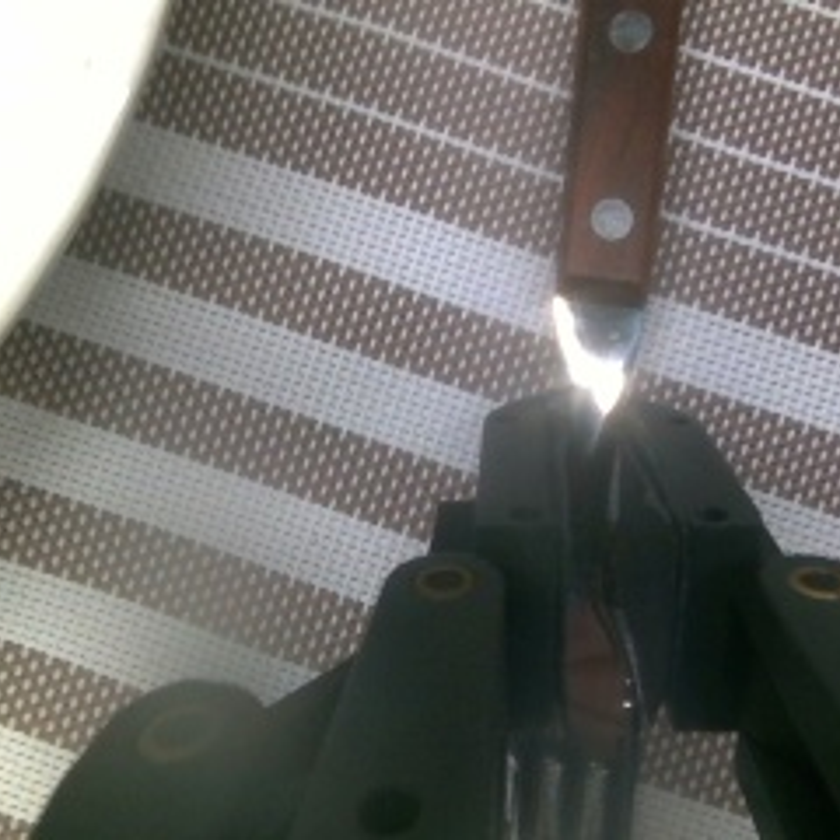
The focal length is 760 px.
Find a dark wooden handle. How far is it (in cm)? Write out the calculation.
Position in the image: (593, 253)
Opposite edges: (571, 144), (662, 153)
Apparent size = sqrt((662 - 571)^2 + (153 - 144)^2) = 91 px
Real size ≈ 1.1 cm
Distance from the camera = focal length * real size / apparent size = 760 * 1.1 / 91 = 9.2 cm
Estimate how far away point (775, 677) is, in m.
0.06
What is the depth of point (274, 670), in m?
0.11
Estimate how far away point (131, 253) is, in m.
0.11
